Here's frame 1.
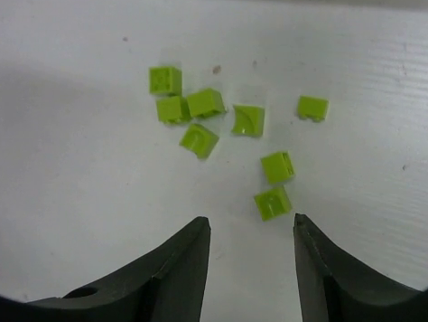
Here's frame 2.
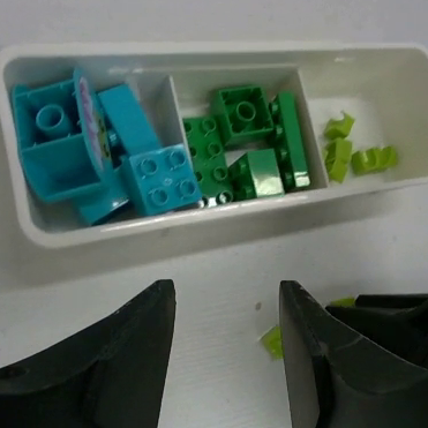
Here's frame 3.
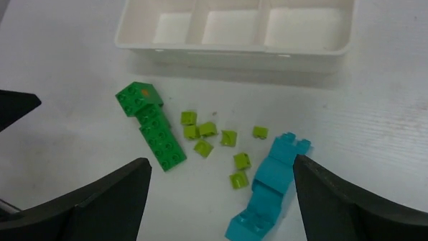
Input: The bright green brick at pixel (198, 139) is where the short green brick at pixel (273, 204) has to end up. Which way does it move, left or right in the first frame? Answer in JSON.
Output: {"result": "left"}
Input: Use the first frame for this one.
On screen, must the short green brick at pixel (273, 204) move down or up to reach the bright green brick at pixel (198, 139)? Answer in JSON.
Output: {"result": "up"}
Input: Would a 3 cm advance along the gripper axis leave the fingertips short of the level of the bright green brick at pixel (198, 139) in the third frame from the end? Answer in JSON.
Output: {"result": true}
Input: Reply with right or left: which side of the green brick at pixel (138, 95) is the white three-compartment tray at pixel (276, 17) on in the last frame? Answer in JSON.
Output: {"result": "right"}
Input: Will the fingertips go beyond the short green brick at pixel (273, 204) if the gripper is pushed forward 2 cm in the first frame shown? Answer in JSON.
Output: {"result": false}
